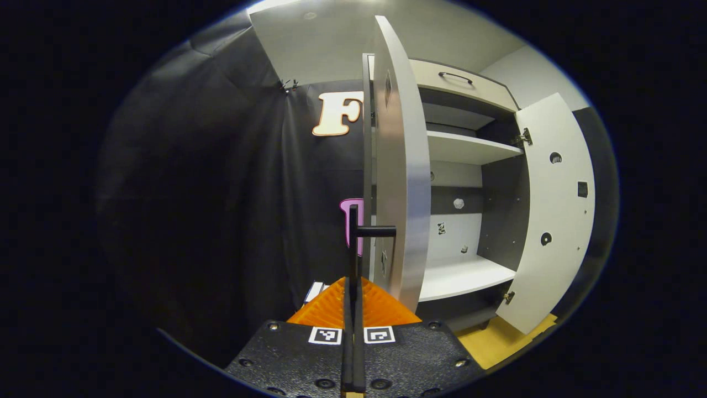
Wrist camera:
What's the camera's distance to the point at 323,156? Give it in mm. I'd estimate 791 mm.
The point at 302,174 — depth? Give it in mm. Roughly 795 mm.
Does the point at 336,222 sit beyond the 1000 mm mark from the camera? no
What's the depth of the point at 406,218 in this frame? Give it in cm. Roughly 10.3 cm from the viewpoint.
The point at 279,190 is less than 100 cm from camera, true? yes
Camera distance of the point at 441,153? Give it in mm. The point at 441,153 sits about 503 mm away.
